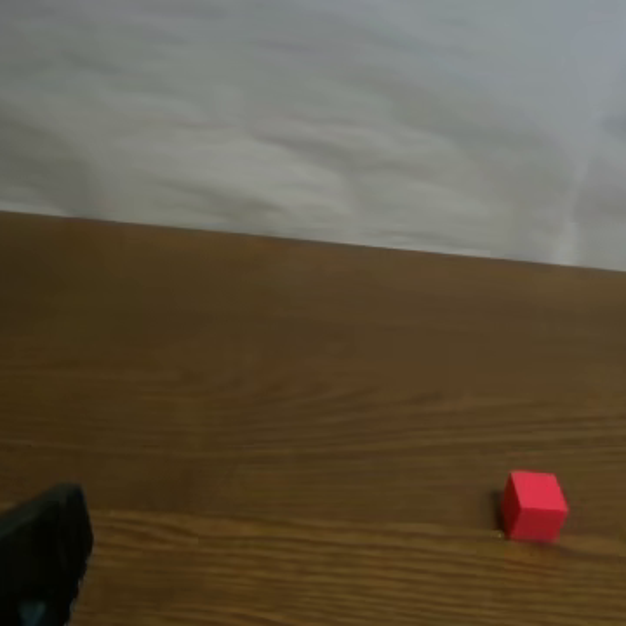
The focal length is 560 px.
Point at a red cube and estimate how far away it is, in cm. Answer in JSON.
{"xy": [532, 503], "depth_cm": 30.2}
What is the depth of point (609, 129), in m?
0.579
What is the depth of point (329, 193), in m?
0.611
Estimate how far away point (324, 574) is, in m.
0.280
